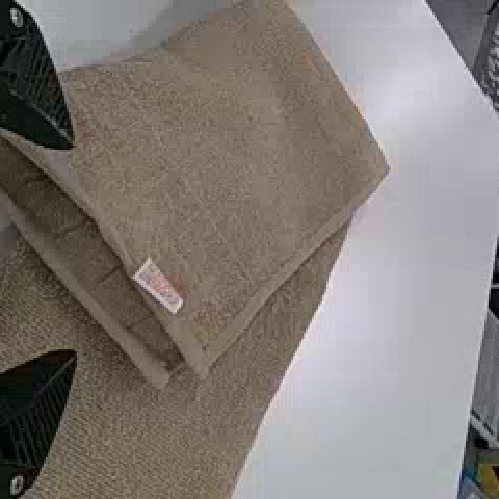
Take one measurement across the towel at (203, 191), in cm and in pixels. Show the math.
Actual size: about 15.4 cm
Edge pixels: (120, 63), (270, 295)
Size in the image = sqrt((270 - 120)^2 + (295 - 63)^2) = 276 px
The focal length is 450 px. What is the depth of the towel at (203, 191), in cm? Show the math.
Depth = focal length * actual size / size in the image = 450 * 15.4 / 276 = 25.1 cm
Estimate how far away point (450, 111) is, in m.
0.53
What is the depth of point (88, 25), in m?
0.25
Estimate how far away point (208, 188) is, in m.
0.26
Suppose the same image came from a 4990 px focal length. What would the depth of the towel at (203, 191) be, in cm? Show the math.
Depth = focal length * actual size / size in the image = 4990 * 15.4 / 276 = 278.4 cm
